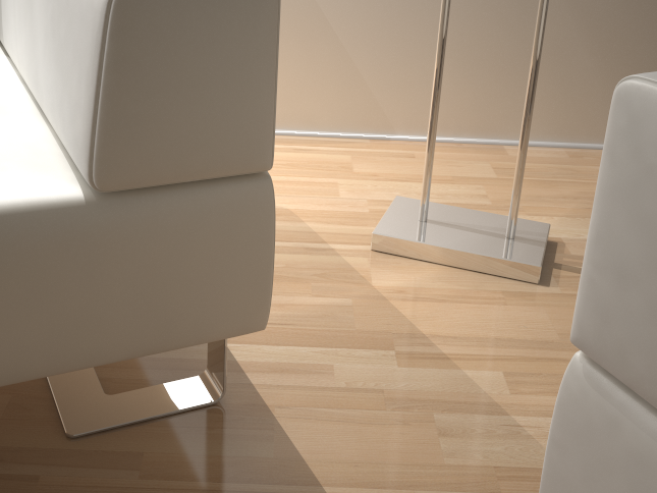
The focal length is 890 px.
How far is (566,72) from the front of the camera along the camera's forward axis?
2.05 meters

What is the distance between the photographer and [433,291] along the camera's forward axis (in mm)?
1472

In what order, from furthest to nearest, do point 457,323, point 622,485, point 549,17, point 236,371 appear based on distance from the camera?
point 549,17, point 457,323, point 236,371, point 622,485

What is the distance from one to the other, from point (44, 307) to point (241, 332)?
0.22 m

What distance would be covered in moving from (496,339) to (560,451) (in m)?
0.69

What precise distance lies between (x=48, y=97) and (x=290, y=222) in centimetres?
78

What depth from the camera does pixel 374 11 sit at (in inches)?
77.6

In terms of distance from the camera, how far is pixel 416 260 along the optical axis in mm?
1566

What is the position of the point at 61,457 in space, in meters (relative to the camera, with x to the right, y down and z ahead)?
(-0.31, 0.24, 1.07)

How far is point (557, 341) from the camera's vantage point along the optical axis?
136 centimetres

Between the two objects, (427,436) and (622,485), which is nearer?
(622,485)

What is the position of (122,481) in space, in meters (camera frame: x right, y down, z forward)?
(-0.23, 0.26, 1.04)

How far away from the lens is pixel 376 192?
182 centimetres

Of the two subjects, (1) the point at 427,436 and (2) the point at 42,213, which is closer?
(2) the point at 42,213

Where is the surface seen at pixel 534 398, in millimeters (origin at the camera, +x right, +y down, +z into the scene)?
(272, 199, 1234)

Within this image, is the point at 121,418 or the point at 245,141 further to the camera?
the point at 121,418

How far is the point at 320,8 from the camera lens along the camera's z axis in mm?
1962

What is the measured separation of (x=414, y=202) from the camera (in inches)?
66.9

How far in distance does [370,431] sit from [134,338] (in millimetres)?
374

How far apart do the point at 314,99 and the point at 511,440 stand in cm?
111

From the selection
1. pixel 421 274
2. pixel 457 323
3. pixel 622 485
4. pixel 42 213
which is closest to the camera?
pixel 622 485

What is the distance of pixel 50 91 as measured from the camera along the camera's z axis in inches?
36.2

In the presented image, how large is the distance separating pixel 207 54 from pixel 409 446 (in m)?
0.57
